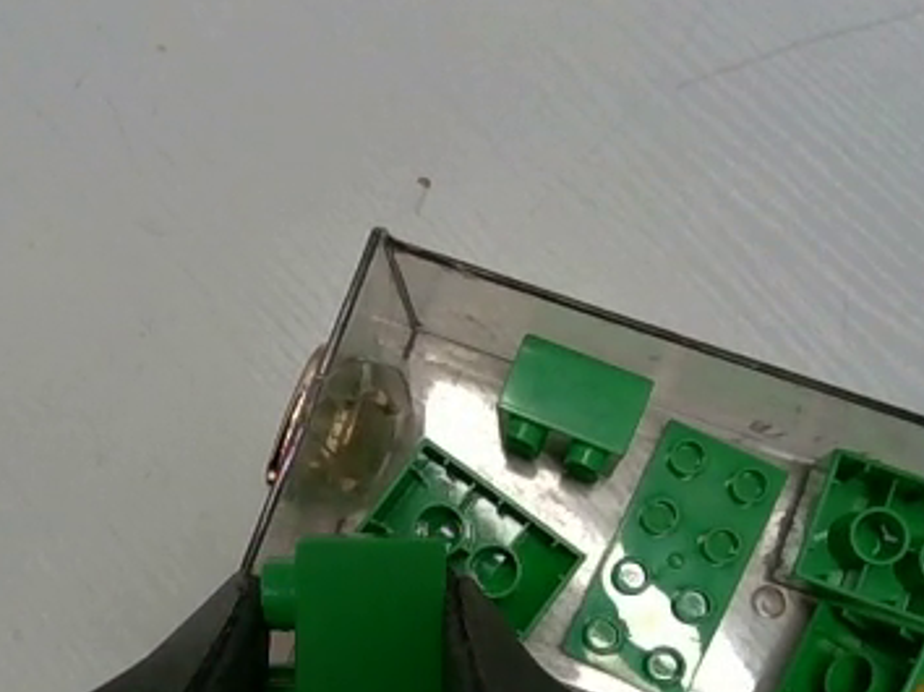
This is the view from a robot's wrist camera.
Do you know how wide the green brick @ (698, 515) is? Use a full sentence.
Width-wise, the green brick @ (698, 515) comes in at 3.1cm.
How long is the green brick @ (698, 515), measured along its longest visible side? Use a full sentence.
The actual length of the green brick @ (698, 515) is close to 6.1cm.
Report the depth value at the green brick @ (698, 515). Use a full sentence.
From the viewpoint of this photo, the green brick @ (698, 515) is 24.8cm away.
